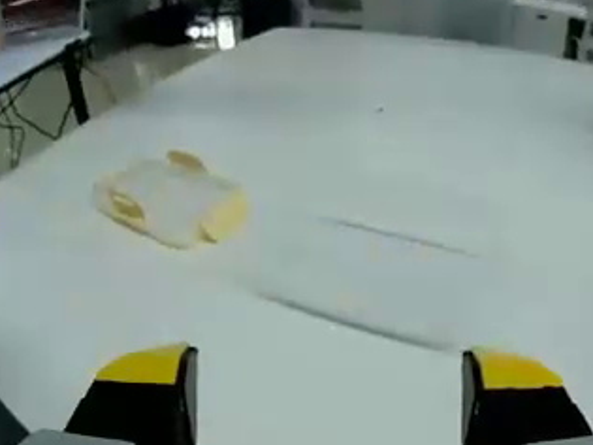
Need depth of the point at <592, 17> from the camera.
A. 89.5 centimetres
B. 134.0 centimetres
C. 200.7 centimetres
C

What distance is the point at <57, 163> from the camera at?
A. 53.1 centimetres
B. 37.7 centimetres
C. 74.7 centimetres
A

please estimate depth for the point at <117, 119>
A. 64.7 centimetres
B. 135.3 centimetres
A

